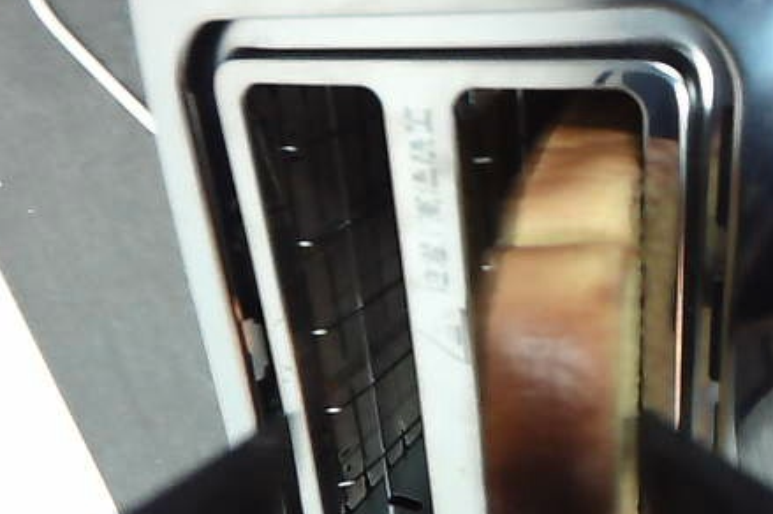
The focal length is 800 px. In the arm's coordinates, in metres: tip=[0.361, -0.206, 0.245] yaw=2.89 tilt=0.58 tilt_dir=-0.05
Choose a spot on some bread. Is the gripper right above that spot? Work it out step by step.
Bread: at (559, 349)
Spot straight below the gripper: (591, 337)
Error right in the picture ≈ 0.015 m (measured parallel to the ground, though from here the point appears left of the landing spot)
Error up in the picture ≈ 0.028 m
Picture right, in the arm's axes = (cos(yaw), sin(yaw)) = (cos(2.89), sin(2.89)) = (-0.969, 0.249)
Picture up, in the arm's axes = (-sin(yaw), cos(yaw)) = (-0.249, -0.969)
Move = error right × picture right + error up × picture up = 0.015 × (-0.969, 0.249) + 0.028 × (-0.249, -0.969) = (-0.022, -0.023) m
New position = tip + move = (0.361, -0.206) + (-0.022, -0.023) = (0.339, -0.229) m
Length of the move = √((-0.022)² + (-0.023)²) = 0.032 m
Lined up (within 0.02 m)? 0.032 ≥ 0.02, so no
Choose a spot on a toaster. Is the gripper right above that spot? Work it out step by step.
Toaster: at (367, 29)
Spot straight below the gripper: (591, 337)
Error right in the picture ≈ -0.048 m
Error up in the picture ≈ 0.055 m
Picture right, in the arm's axes = (cos(yaw), sin(yaw)) = (cos(2.89), sin(2.89)) = (-0.969, 0.249)
Picture up, in the arm's axes = (-sin(yaw), cos(yaw)) = (-0.249, -0.969)
Move = error right × picture right + error up × picture up = -0.048 × (-0.969, 0.249) + 0.055 × (-0.249, -0.969) = (0.033, -0.065) m
New position = tip + move = (0.361, -0.206) + (0.033, -0.065) = (0.394, -0.271) m
Length of the move = √(0.033² + (-0.065)²) = 0.073 m
Lined up (within 0.02 m)? 0.073 ≥ 0.02, so no
